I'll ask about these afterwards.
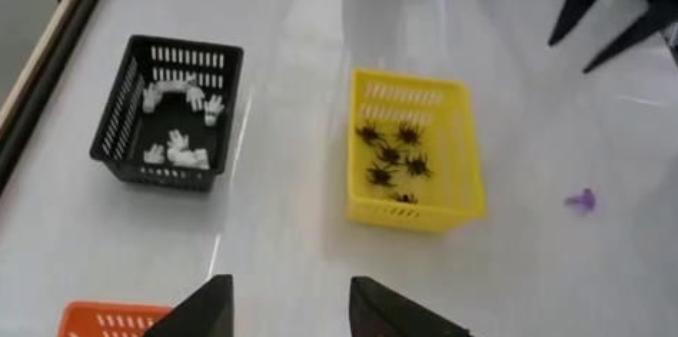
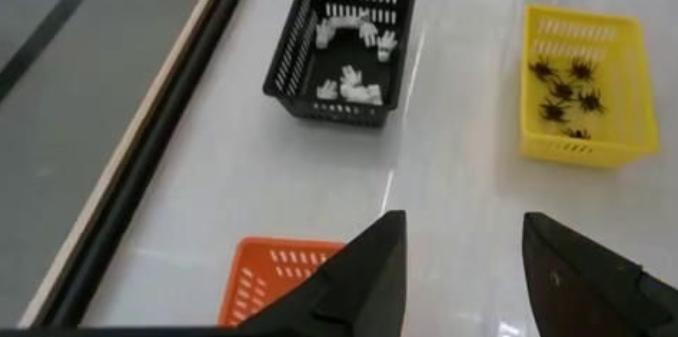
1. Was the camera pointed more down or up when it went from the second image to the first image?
up
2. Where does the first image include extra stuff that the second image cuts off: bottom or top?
top
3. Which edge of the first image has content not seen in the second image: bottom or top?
top
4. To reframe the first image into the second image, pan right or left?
left
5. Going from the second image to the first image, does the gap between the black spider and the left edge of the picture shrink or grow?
shrink
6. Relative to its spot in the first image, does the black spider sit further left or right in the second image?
right
